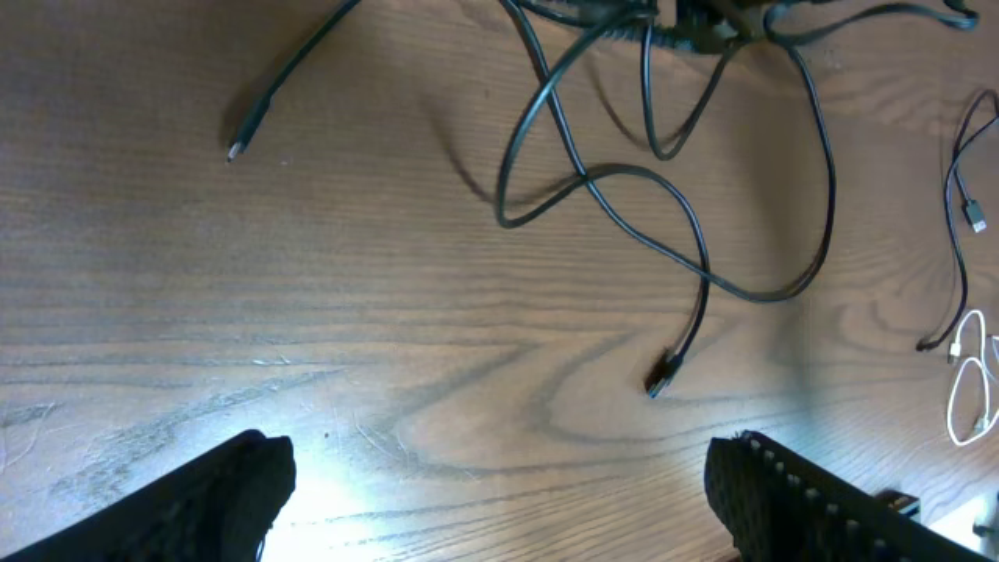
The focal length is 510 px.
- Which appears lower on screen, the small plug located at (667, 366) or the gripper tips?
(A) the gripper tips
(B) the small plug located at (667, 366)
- A
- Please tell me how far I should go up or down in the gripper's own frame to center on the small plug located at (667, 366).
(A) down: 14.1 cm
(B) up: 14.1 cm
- A
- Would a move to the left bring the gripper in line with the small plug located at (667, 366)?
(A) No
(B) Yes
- A
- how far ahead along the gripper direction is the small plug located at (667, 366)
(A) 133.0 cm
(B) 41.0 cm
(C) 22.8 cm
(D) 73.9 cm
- C
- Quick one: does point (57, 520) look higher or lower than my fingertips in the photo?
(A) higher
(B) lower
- B
